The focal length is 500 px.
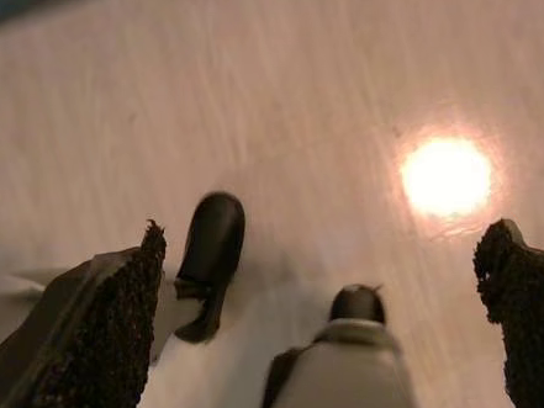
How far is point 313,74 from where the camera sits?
0.627m

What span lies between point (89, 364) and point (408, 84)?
0.595 metres

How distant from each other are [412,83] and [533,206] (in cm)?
20.2

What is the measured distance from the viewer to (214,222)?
586mm

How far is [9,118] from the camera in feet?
2.280

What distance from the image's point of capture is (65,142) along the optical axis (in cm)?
67.2

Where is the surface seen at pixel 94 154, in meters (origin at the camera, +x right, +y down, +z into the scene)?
(-0.234, -0.065, 0.662)

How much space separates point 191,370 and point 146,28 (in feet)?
1.470

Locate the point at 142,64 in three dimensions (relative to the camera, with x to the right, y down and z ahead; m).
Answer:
(-0.171, -0.184, 0.667)

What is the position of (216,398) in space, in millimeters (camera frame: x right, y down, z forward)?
(-69, 243, 616)

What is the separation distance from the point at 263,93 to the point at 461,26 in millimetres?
252

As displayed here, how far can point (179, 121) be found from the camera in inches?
25.66

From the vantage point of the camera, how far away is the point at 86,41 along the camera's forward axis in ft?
2.228

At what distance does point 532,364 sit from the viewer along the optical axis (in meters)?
0.085

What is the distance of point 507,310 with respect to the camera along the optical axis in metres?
0.095

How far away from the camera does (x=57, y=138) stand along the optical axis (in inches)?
26.58

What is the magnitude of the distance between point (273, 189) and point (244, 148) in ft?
0.209

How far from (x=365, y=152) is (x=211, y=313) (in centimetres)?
26.9
